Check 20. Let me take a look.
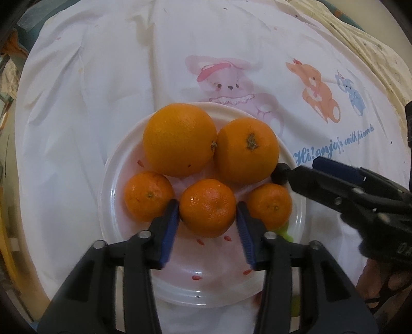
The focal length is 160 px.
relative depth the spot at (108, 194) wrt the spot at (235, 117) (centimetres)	-4
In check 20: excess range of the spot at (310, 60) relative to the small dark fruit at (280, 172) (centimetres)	9
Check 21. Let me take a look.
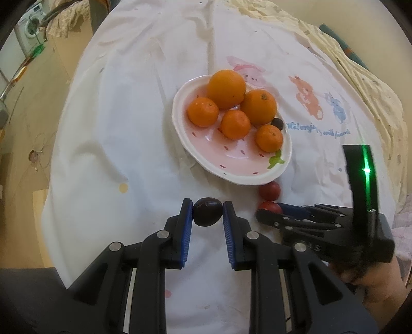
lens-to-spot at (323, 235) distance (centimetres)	10
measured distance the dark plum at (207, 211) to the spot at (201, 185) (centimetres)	7
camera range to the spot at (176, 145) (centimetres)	20
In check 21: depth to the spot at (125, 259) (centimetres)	6
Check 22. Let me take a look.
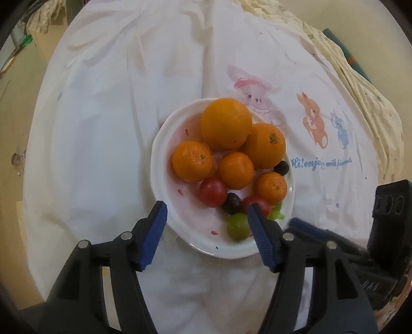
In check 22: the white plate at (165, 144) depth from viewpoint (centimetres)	16
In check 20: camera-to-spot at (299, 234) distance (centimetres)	13
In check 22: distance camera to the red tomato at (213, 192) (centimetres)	16
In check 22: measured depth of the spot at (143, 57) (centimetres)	18
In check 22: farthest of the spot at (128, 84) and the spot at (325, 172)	spot at (325, 172)
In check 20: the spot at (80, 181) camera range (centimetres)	12
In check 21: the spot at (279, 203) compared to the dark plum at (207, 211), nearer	dark plum at (207, 211)
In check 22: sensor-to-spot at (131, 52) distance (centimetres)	17
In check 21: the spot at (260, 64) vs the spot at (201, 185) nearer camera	spot at (201, 185)
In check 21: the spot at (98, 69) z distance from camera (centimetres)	17
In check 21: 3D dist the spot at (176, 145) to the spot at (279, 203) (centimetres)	17
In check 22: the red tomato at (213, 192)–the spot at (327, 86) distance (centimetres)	59
